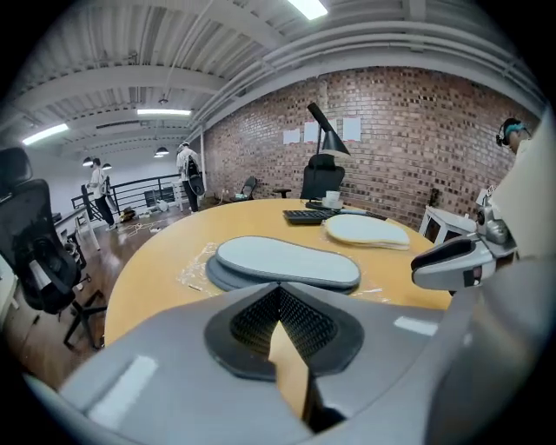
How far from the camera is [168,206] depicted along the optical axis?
3260 mm

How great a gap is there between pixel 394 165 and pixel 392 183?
0.704ft

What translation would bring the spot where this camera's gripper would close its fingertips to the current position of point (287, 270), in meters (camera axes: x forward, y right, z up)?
(0.098, 0.009, -0.029)

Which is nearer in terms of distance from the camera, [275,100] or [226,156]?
[275,100]

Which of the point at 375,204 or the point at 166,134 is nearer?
the point at 375,204

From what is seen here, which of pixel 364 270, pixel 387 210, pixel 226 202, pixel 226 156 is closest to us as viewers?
pixel 364 270

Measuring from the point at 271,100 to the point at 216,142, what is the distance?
222.1 cm

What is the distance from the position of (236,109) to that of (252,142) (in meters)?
1.114

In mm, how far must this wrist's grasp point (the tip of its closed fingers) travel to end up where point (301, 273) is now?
105

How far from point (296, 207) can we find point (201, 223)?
1.498 feet

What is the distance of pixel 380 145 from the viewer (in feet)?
3.853

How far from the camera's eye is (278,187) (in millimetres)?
2342

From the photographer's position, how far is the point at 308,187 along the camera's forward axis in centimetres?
156.3

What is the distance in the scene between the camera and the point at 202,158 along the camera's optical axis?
399.1 centimetres

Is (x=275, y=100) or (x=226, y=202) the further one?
(x=226, y=202)

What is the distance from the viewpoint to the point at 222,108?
9.061ft

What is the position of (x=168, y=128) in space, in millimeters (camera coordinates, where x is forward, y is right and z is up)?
(3496, -4100, 3530)

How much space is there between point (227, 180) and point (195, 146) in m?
2.772

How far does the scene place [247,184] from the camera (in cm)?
268.1

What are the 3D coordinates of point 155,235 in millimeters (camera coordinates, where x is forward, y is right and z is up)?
(363, -425, -50)

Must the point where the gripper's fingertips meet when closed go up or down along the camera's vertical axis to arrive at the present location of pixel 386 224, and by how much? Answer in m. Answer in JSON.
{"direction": "up", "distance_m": 0.042}

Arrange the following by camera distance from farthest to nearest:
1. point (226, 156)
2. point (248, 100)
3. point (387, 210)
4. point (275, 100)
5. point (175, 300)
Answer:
1. point (226, 156)
2. point (248, 100)
3. point (275, 100)
4. point (387, 210)
5. point (175, 300)

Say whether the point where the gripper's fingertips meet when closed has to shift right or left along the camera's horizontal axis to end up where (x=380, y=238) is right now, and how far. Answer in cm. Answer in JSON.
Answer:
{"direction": "right", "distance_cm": 28.5}

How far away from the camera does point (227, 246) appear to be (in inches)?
10.30

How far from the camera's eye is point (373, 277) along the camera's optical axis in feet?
0.716

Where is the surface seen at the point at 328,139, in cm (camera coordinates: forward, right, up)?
(55.3, 25.1, 39.6)

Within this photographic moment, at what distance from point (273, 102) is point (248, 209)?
2.419 metres
